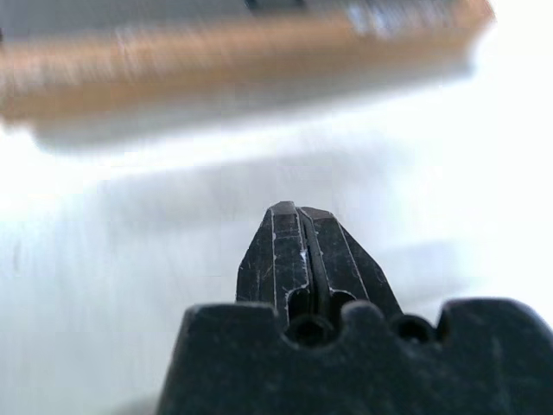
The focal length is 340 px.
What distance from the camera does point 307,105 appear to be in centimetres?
15.2

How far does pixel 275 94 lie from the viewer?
0.149 metres

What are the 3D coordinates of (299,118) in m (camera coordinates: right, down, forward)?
(0.012, -0.040, 0.153)

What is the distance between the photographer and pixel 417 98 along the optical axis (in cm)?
16.3

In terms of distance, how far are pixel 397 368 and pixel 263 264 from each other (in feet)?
0.105

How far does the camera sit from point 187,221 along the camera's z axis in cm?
13.3

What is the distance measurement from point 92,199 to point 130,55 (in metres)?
0.056

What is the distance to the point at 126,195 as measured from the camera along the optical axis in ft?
0.445

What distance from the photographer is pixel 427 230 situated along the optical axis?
5.73 inches

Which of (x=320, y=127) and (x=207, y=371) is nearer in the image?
(x=207, y=371)

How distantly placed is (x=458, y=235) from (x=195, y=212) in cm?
11.1

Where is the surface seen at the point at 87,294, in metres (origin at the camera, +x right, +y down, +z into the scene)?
(-0.065, 0.031, 0.119)

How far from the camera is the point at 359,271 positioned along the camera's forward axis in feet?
0.230

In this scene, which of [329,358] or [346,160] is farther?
[346,160]

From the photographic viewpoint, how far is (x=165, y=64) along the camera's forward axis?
0.122 m

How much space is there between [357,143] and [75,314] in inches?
5.11

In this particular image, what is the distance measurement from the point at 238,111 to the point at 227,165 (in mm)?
25

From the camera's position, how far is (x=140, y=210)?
134mm

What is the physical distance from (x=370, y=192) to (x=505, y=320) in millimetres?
99

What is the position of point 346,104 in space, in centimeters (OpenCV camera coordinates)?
(3.4, -4.7, 15.5)

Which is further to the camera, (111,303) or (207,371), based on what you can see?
(111,303)
